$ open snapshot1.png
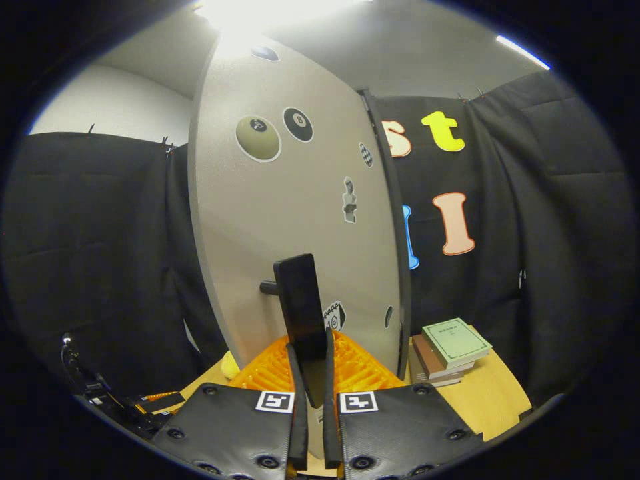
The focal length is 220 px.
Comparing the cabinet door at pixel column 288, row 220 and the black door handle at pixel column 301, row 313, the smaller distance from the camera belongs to the black door handle.
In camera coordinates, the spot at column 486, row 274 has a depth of 0.764 metres.
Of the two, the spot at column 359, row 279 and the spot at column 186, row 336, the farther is the spot at column 186, row 336.
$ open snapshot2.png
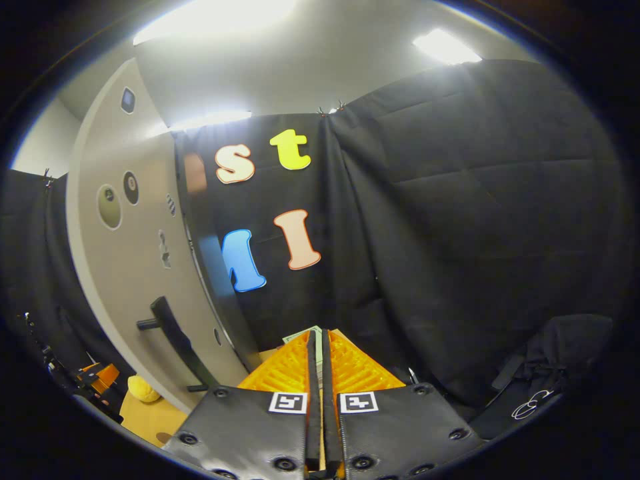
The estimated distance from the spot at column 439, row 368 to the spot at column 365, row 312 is 0.586 metres.
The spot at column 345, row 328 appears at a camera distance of 1.091 metres.
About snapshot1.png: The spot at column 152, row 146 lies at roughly 0.856 metres from the camera.
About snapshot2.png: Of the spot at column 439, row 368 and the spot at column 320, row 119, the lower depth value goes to the spot at column 439, row 368.
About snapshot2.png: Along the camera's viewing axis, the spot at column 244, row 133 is 0.922 metres out.
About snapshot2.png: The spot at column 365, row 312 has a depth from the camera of 1.082 metres.
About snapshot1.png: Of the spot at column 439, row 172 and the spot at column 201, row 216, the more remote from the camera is the spot at column 439, row 172.
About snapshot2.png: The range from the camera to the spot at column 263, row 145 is 0.967 metres.
